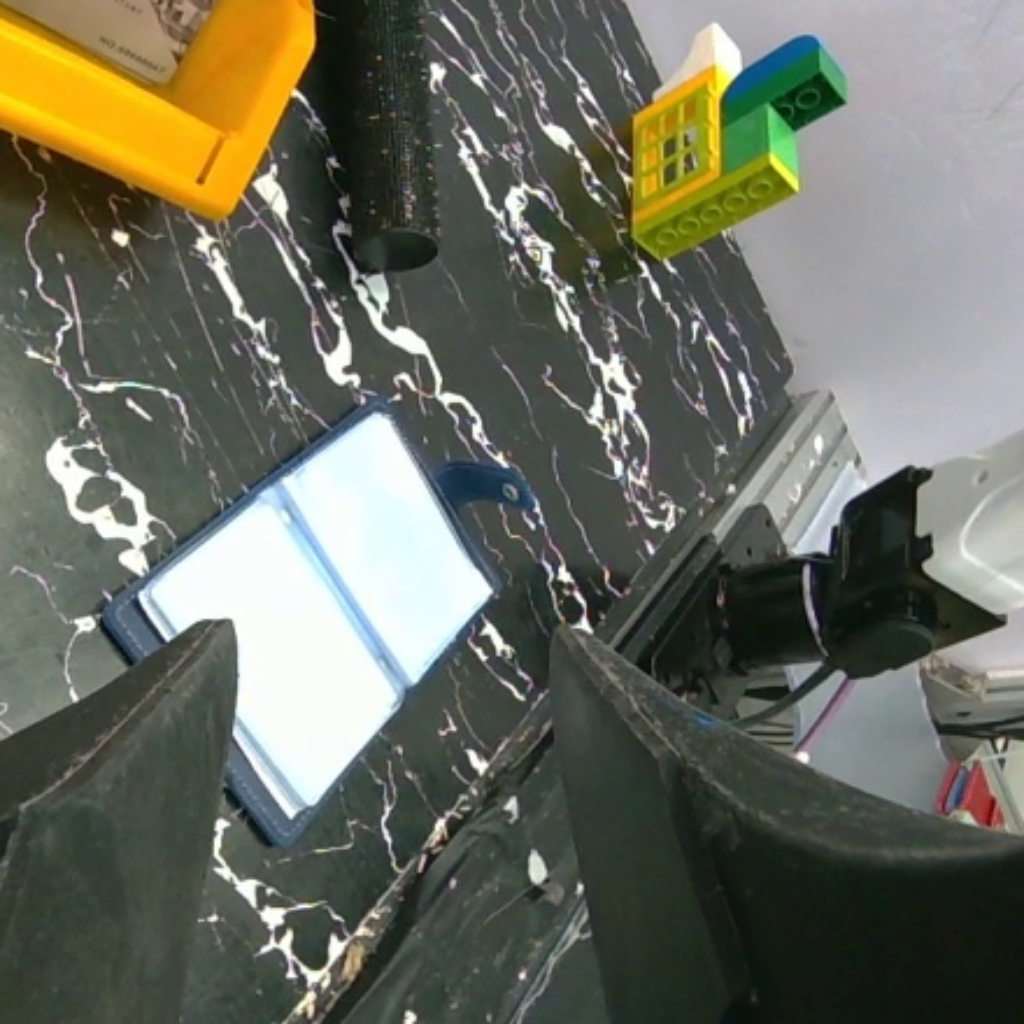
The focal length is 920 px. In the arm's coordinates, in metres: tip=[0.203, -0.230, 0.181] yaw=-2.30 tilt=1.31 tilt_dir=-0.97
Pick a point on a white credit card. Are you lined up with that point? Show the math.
White credit card: pixel (136, 15)
Where the gripper would land if lowered straight down: (7, 736)
Offset right in the image ≈ -0.006 m, after correcting for the viewing angle (in raw pixels, the point is right of the landing spot)
Offset up in the image ≈ 0.248 m
Image right, in the arm's axes = (cos(yaw), sin(yaw)) = (cos(-2.30), sin(-2.30)) = (-0.666, -0.746)
Image up, in the arm's axes = (-sin(yaw), cos(yaw)) = (0.746, -0.666)
Move = offset right · image right + offset up · image up = -0.006 · (-0.666, -0.746) + 0.248 · (0.746, -0.666) = (0.189, -0.161) m
New position = tip + move = (0.203, -0.230) + (0.189, -0.161) = (0.392, -0.391) m
Length of the move = √(0.189² + (-0.161)²) = 0.248 m
Lined up (within 0.02 m)? 0.248 ≥ 0.02, so no
